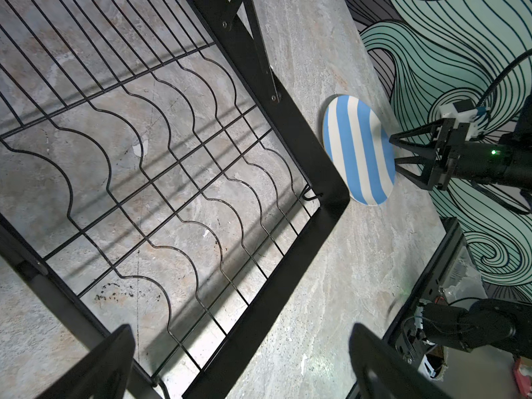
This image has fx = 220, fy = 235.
In camera coordinates, the round blue-and-cream striped plate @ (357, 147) has a depth of 0.426m.
For alignment with the round blue-and-cream striped plate, the direction of travel is right.
